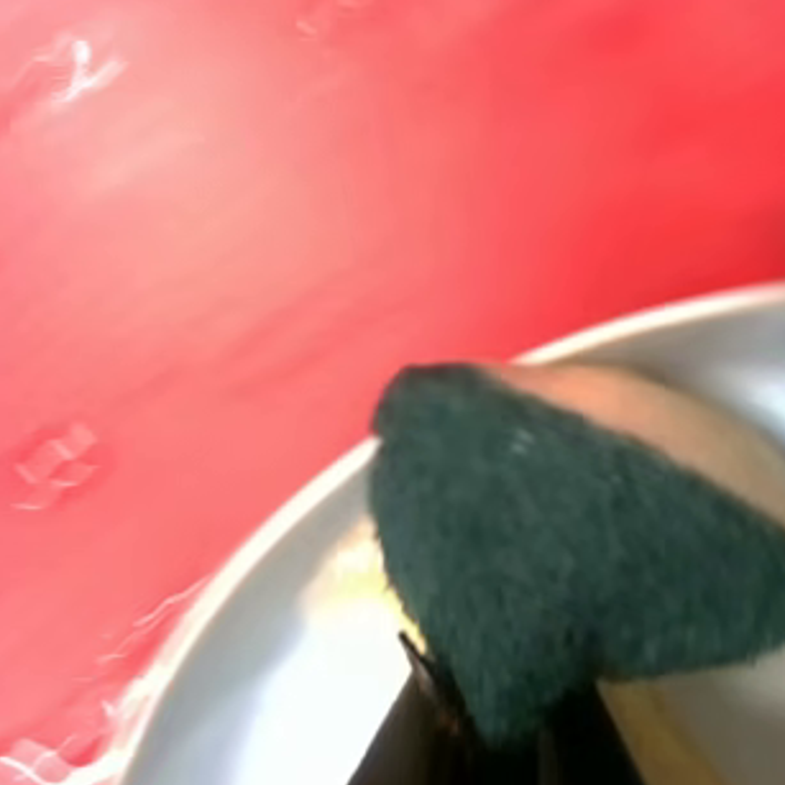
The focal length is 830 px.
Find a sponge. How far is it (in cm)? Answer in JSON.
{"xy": [599, 525], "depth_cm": 8.1}
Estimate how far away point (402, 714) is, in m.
0.08
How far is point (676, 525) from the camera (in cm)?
8.5
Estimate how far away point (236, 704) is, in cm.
10.1
